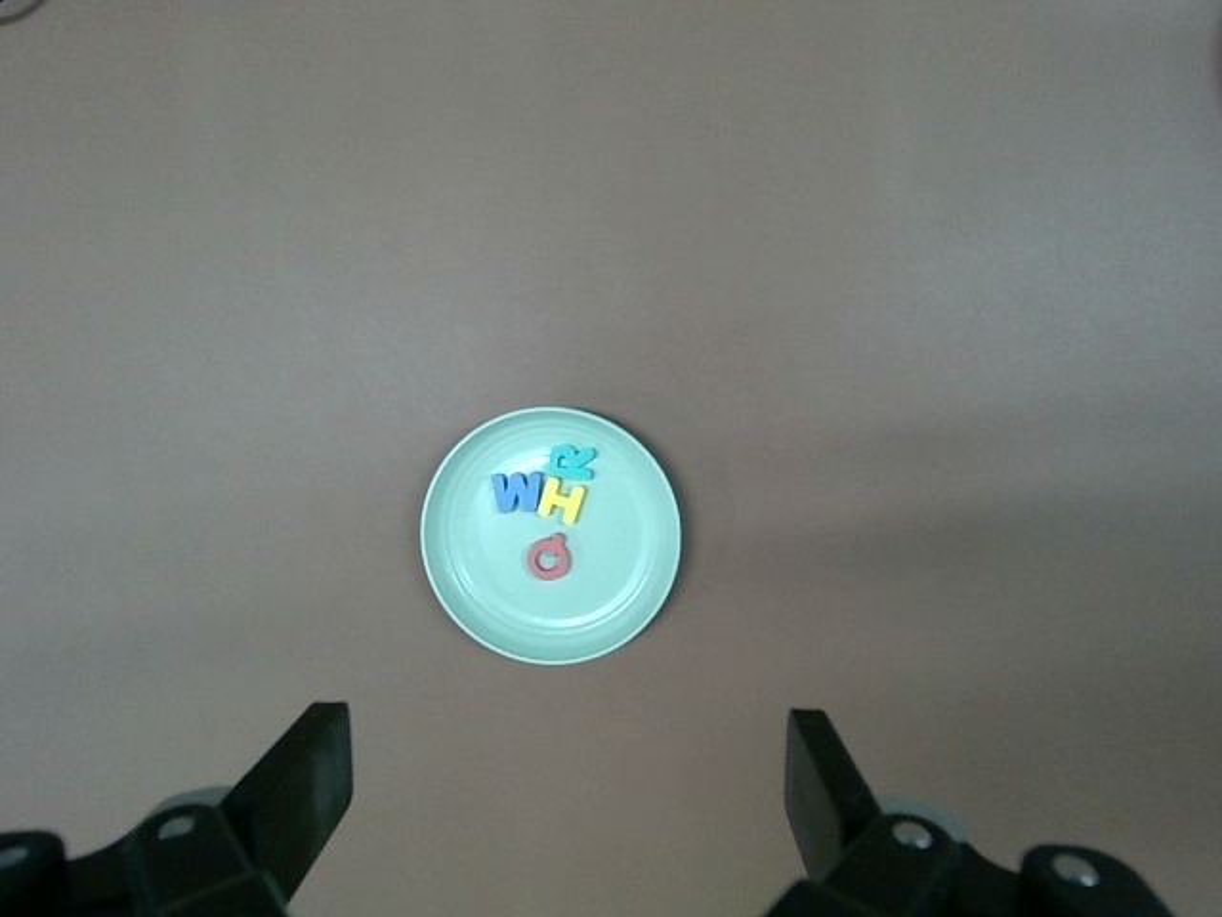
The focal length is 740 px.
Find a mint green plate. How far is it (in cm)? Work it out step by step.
Pixel: (579, 616)
Edges: (421, 535), (680, 535)
Size in pixels = 680 - 421 = 259 px
Physical size ≈ 20.2 cm
Distance from the camera = focal length · physical size / size in pixels = 740 · 20.2 / 259 = 57.7 cm
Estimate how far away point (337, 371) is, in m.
0.59
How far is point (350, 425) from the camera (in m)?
0.59
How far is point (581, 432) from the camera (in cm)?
57.5
